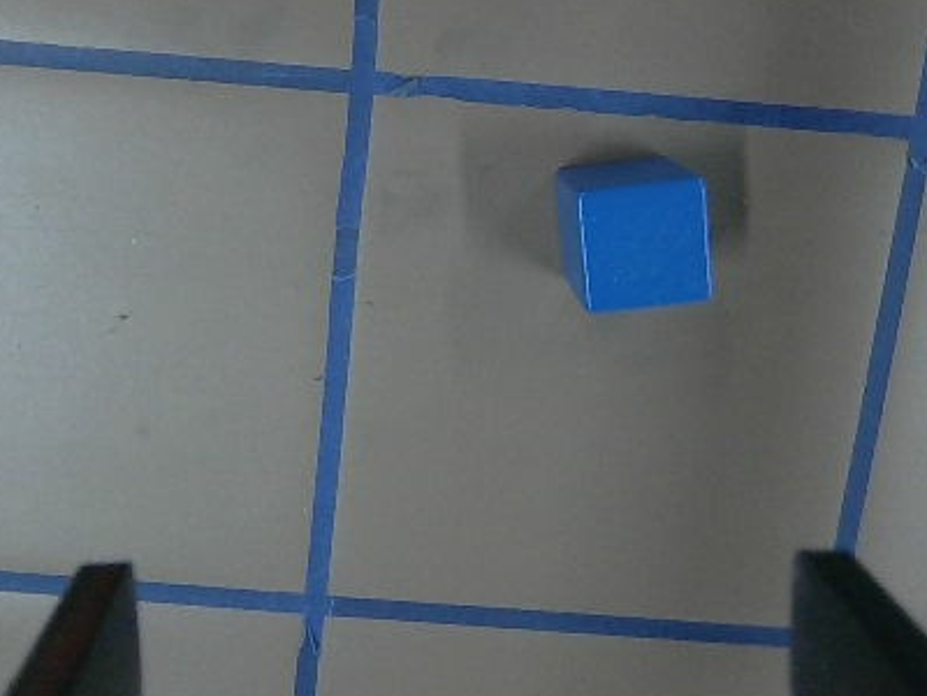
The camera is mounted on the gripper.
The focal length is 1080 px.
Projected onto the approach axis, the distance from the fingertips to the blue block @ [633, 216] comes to 24.9 cm.
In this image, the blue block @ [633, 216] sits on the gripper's right.
